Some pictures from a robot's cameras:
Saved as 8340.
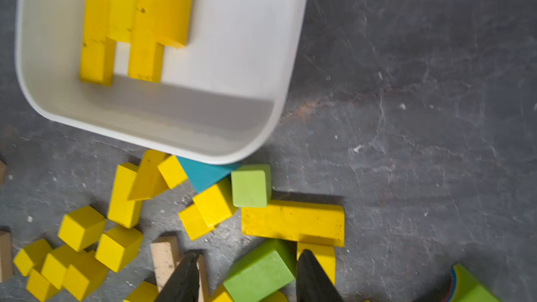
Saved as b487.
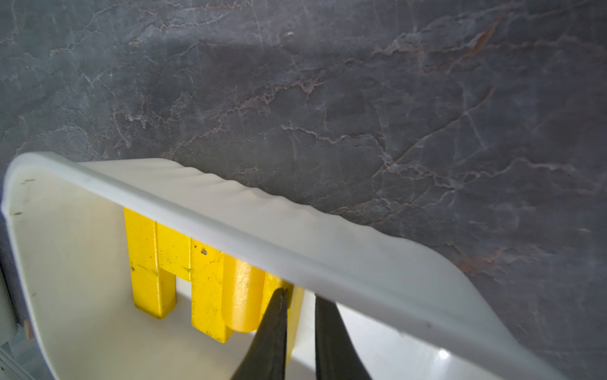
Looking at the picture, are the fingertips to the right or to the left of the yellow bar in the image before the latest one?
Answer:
Right.
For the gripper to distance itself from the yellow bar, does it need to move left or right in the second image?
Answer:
Right.
